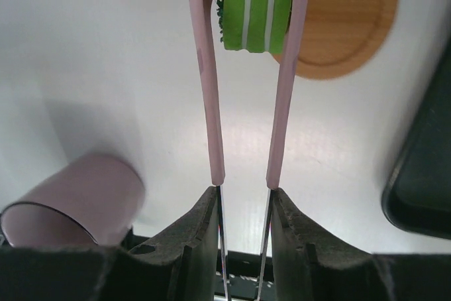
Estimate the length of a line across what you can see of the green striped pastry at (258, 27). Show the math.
Actual size ≈ 2.6 cm
Endpoints: (220, 27), (287, 27)
Size in the image = 287 - 220 = 67 px
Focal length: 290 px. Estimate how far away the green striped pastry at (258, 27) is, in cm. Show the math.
Depth = focal length · actual size / size in the image = 290 · 2.6 / 67 = 11.3 cm
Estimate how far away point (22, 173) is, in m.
0.32
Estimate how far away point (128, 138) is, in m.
0.27
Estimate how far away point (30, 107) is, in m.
0.27
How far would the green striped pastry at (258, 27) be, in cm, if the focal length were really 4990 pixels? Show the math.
Depth = focal length · actual size / size in the image = 4990 · 2.6 / 67 = 193.6 cm
